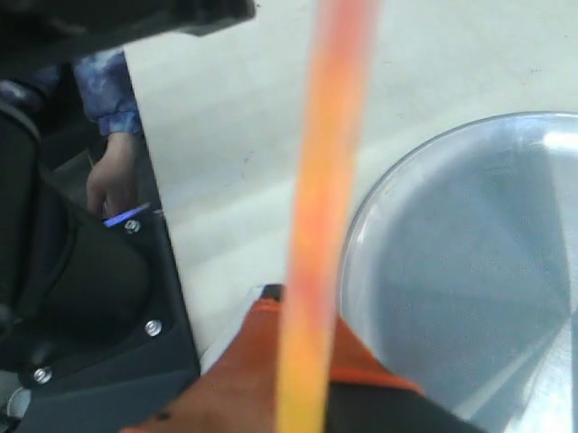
**Question:** i need the depth for the shiny silver plate seen at <361, 234>
**Answer:** 0.283m

**Question:** Check whether pixel <397, 33> lies at a greater depth than pixel <132, 283>. Yes or no?
**Answer:** yes

**Question:** Report the depth value at pixel <255, 198>.
**Answer:** 0.327m

**Question:** Tell me how much more distant pixel <476, 141> is than pixel <73, 255>.
**Answer:** 0.094m

**Question:** What is the Euclidean distance between pixel <397, 33> and the shiny silver plate seen at <361, 234>?
**Answer:** 0.196m

**Question:** What's the depth to pixel <240, 342>?
**Answer:** 0.087m

